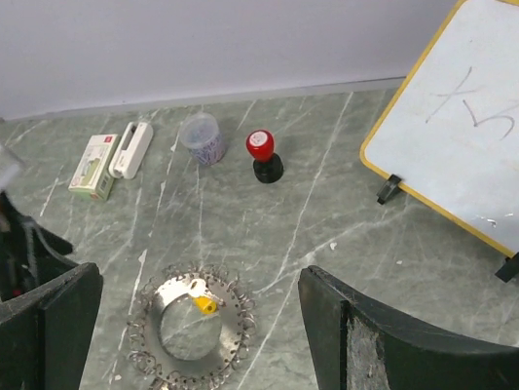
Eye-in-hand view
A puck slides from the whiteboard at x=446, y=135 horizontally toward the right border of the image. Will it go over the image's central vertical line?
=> no
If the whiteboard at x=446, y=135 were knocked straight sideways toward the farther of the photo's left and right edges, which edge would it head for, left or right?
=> left
